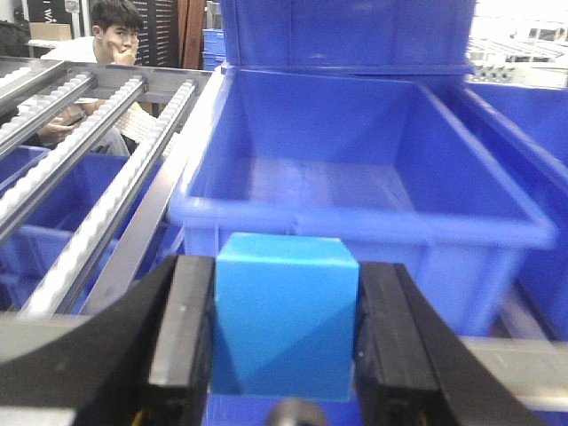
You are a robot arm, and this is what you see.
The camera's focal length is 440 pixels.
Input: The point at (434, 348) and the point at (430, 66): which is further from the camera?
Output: point at (430, 66)
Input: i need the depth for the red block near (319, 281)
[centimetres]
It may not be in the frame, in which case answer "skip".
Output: skip
